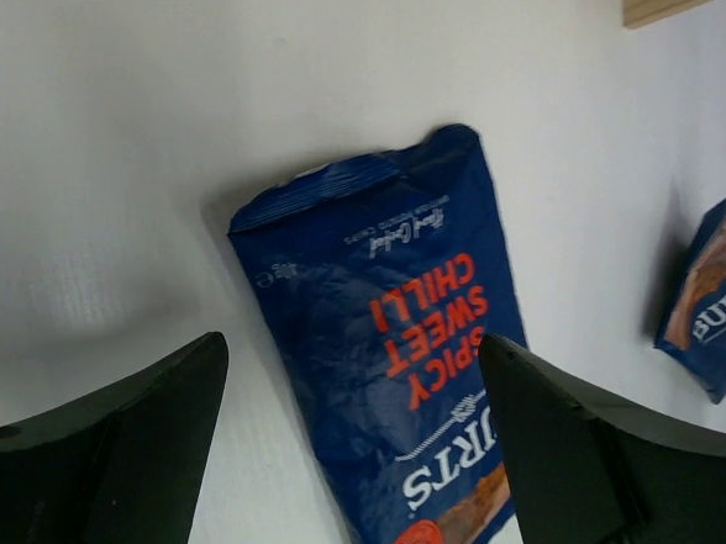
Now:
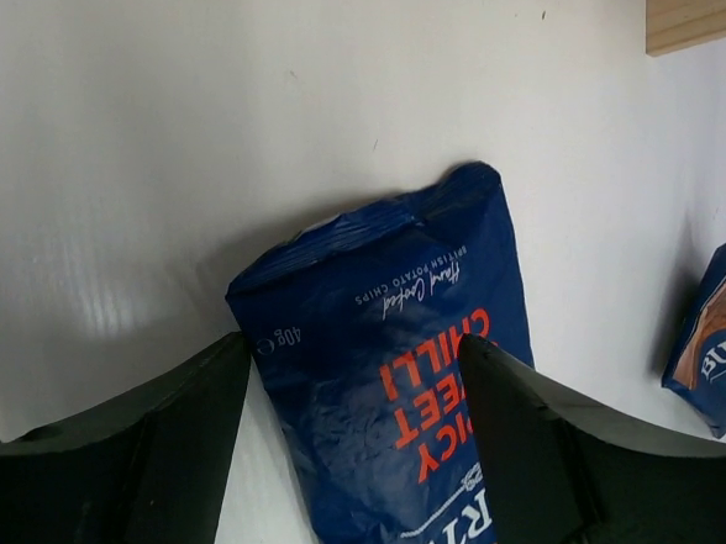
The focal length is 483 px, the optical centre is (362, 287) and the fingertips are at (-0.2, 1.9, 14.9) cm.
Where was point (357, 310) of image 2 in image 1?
[347, 249]
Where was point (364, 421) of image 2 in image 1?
[357, 350]
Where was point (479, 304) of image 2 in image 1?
[462, 249]
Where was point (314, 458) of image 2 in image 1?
[312, 384]
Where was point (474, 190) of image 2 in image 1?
[455, 148]
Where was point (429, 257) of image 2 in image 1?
[413, 204]
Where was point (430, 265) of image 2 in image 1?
[414, 212]
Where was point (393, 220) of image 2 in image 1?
[379, 172]
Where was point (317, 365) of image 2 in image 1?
[312, 297]
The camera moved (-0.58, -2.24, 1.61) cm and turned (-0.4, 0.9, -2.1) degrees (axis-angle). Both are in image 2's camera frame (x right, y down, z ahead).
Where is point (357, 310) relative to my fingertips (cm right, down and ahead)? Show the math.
In image 1: (347, 249)
Lens distortion: small
With the camera's turn undone = (347, 249) rotated by (0.4, -0.9, 2.1) degrees = (341, 245)
Disparity in y = 245 − 310 = -65 px
Pixels from centre = 245 − 287 = -42 px
Depth = (focal length × move down − pixels from centre × move ahead) ÷ disparity = (483 × (-2.24) − (-42) × 1.61) ÷ (-65) = (-1081.92 − (-67.62)) ÷ (-65) = -1014.3 ÷ (-65) = 15.6 cm
Right of the camera = (x − centre x) × depth ÷ focal length = (357 − 362) × 15.6 ÷ 483 = -0.2 cm
Down from the camera = (y − centre y) × depth ÷ focal length = (310 − 287) × 15.6 ÷ 483 = 0.7 cm
Offset = (right, down, depth) − fingertips = (-0.2, 0.7, 15.6) − (-0.2, 1.9, 14.9) = (0.0, -1.2, 0.7) cm
Would the fingertips close on that exact spot? maybe
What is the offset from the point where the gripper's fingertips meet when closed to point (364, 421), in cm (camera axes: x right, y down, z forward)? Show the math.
In image 1: (357, 350)
Lens distortion: small
With the camera's turn undone = (357, 350) rotated by (0.4, -0.9, 2.1) degrees = (347, 346)
Disparity in y = 346 − 421 = -75 px
Pixels from centre = 346 − 287 = 59 px
Depth = (focal length × move down − pixels from centre × move ahead) ÷ disparity = (483 × (-2.24) − 59 × 1.61) ÷ (-75) = (-1081.92 − 94.99) ÷ (-75) = -1176.91 ÷ (-75) = 15.7 cm
Right of the camera = (x − centre x) × depth ÷ focal length = (364 − 362) × 15.7 ÷ 483 = 0.1 cm
Down from the camera = (y − centre y) × depth ÷ focal length = (421 − 287) × 15.7 ÷ 483 = 4.4 cm
Offset = (right, down, depth) − fingertips = (0.1, 4.4, 15.7) − (-0.2, 1.9, 14.9) = (0.3, 2.5, 0.8) cm
Would the fingertips close on that exact spot? no
